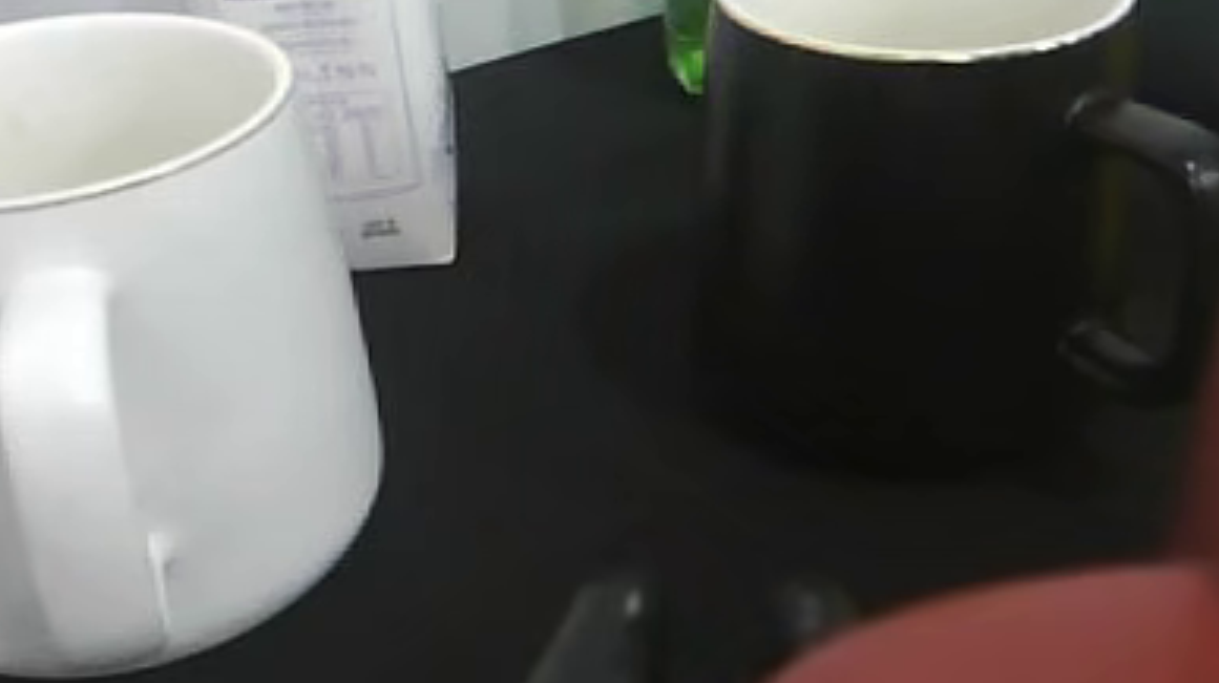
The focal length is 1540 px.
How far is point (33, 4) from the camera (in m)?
0.414
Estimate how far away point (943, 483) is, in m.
0.295
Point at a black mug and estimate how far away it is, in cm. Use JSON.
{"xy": [918, 111], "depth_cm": 27.1}
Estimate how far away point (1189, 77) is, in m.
0.442
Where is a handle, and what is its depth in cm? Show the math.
Location: (92, 558)
Opposite edges: (34, 277), (115, 669)
Span in pixels = √((115 − 34)² + (669 − 277)²) = 400 px
Physical span ≈ 5.6 cm
Distance from the camera = focal length × physical span ÷ span in pixels = 1540 × 5.6 ÷ 400 = 21.6 cm
